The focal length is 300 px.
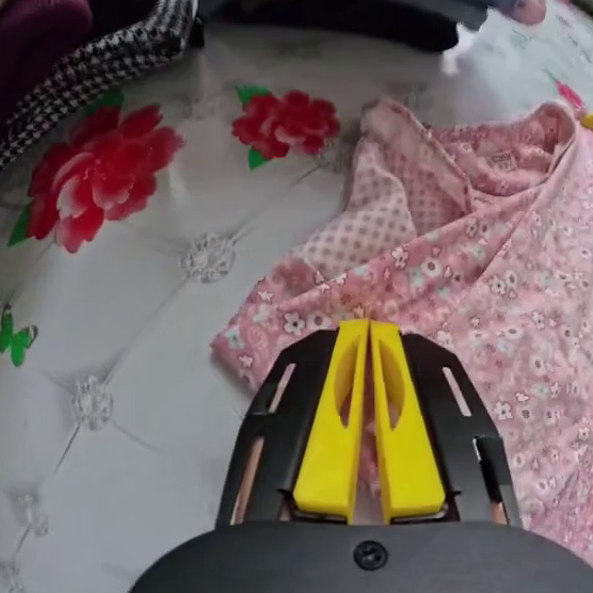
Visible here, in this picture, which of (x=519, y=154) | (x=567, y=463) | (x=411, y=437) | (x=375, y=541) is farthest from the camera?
(x=519, y=154)

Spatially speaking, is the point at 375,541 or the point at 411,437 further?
the point at 411,437

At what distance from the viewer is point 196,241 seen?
0.651 feet

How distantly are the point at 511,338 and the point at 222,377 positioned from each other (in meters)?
0.19

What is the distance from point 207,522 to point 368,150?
259 mm

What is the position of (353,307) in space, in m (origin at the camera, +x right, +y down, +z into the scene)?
(0.032, 0.006, 0.167)

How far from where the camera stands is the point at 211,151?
217mm

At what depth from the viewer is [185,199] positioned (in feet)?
0.68

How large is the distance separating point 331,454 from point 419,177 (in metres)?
0.18

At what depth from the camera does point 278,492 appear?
6.1 cm

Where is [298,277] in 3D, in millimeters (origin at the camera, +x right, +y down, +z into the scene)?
(1, -11, 173)

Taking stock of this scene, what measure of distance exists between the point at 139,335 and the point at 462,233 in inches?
8.61

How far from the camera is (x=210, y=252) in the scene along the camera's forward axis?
0.20 meters

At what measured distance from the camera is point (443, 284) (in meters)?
0.17

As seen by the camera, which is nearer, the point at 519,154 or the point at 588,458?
the point at 588,458

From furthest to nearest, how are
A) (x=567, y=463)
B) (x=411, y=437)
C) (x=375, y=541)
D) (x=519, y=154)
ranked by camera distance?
(x=519, y=154) → (x=567, y=463) → (x=411, y=437) → (x=375, y=541)

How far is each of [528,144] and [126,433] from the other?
1.370 feet

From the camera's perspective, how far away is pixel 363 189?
183 millimetres

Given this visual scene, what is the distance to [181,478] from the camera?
0.16 m

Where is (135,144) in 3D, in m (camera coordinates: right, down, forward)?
(-0.138, -0.123, 0.219)

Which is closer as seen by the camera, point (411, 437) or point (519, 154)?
point (411, 437)

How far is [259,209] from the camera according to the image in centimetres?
20.5
